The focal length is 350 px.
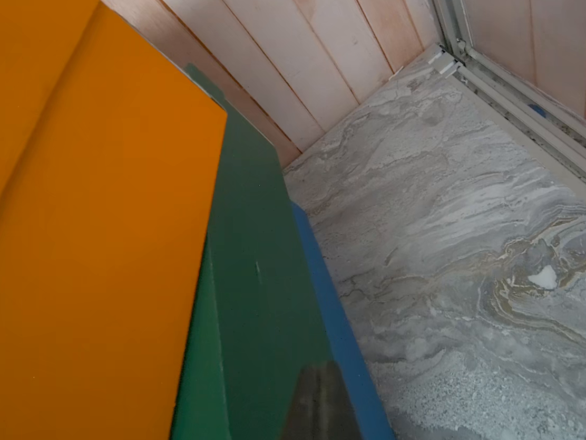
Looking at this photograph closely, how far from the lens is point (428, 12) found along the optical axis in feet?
1.540

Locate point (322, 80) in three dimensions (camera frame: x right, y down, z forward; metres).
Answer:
(0.044, -0.192, 0.502)

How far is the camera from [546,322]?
295mm

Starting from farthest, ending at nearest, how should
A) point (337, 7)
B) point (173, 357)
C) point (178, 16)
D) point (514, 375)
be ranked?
point (337, 7) > point (178, 16) > point (514, 375) > point (173, 357)

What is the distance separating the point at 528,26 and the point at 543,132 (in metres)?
0.111

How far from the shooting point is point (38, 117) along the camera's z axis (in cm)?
15.1

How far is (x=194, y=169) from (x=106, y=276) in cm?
7.5

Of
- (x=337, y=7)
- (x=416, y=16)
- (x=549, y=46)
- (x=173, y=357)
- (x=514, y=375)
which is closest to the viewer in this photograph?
(x=173, y=357)

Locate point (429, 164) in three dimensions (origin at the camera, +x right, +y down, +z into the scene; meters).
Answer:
(0.167, -0.064, 0.415)

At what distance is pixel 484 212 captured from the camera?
35.7cm

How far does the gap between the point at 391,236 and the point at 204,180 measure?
0.847 feet

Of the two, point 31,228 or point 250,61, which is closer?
point 31,228

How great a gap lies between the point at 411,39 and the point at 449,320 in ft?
1.221

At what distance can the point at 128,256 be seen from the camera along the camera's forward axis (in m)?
0.176

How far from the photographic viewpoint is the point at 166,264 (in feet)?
0.631

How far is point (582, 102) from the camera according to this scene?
1.163 ft

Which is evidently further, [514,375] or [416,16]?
[416,16]

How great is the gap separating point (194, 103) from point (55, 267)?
12.1 centimetres

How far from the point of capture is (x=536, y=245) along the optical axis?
12.50 inches

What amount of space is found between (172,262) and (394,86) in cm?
42.0

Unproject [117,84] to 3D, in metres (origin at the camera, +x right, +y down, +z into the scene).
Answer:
(-0.088, -0.065, 0.182)

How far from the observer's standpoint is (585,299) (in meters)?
0.283
